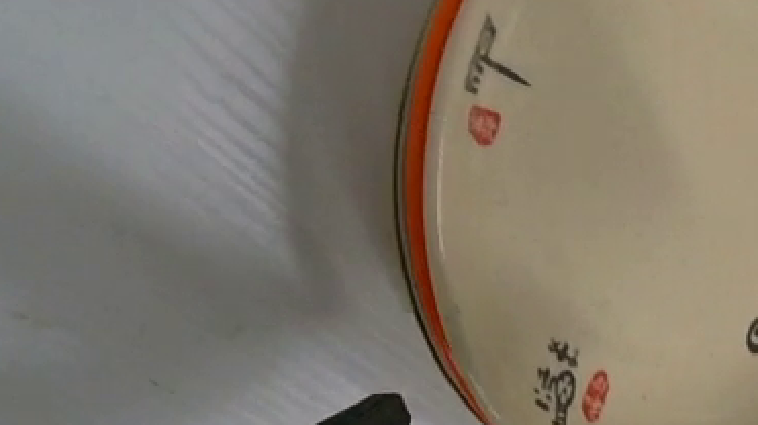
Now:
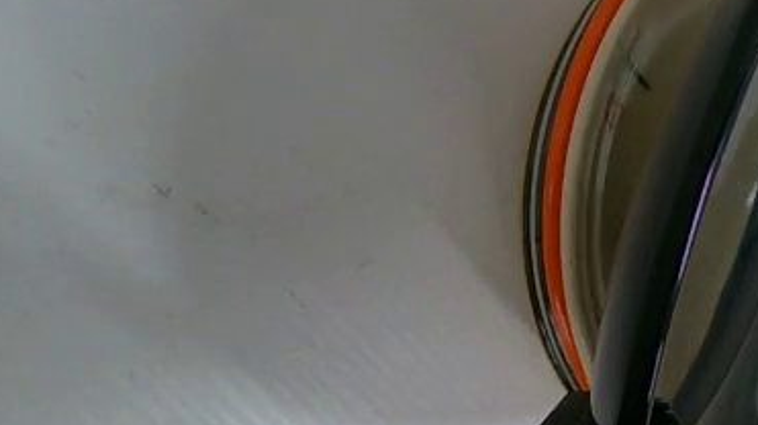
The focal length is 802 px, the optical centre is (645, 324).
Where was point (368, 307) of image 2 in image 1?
[247, 378]
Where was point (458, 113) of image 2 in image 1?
[312, 142]
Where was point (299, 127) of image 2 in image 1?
[114, 198]
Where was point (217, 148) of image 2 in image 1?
[15, 242]
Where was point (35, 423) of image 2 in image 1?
out of view
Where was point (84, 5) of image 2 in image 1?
out of view
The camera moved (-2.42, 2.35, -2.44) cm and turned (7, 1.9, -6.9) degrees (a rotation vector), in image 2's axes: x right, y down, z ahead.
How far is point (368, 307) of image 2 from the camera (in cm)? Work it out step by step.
Same point in image 1: (247, 378)
Lens distortion: small
Without the rotation = (247, 378) rotated by (-7, -1.9, 6.9) degrees = (198, 428)
Parallax in x = 198 - 368 = -170 px
Pixels from centre = 198 - 645 = -447 px
Depth = (focal length * move right - pixels from centre * move ahead) / parallax = (802 * (-2.42) - (-447) * (-2.44)) / (-170) = (-1940.84 - 1090.68) / (-170) = -3031.52 / (-170) = 17.8 cm
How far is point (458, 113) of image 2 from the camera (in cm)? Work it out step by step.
Same point in image 1: (312, 142)
Lens distortion: small
Without the rotation = (312, 142) rotated by (-7, -1.9, 6.9) degrees = (307, 201)
Parallax in x = 307 - 458 = -151 px
Pixels from centre = 307 - 645 = -338 px
Depth = (focal length * move right - pixels from centre * move ahead) / parallax = (802 * (-2.42) - (-338) * (-2.44)) / (-151) = (-1940.84 - 824.72) / (-151) = -2765.56 / (-151) = 18.3 cm
